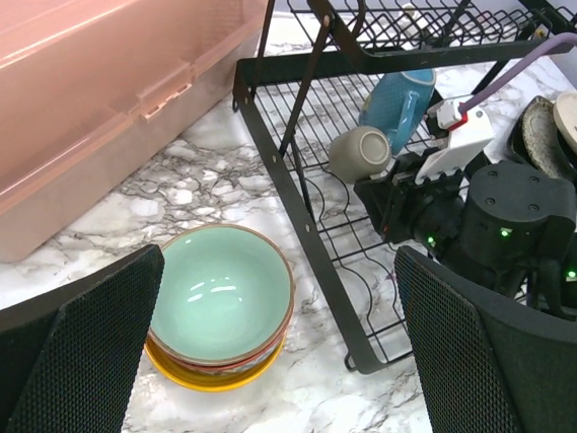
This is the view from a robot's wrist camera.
Q: How should the mug @ <359, 153> be displaced, using the camera's left/right, up/down and forward/back directions, so that it sits where the yellow bowl @ <204, 382> is? In millimetres, please. Count right and up and forward as positive.
A: (-142, -195, -145)
Q: Seen from the wrist camera, is moving the mug toward the mint green bowl @ <224, 303> a move to the right or to the left?
A: left
Q: In image coordinates, must the mug move up or down to reach the mint green bowl @ <224, 303>?
A: down
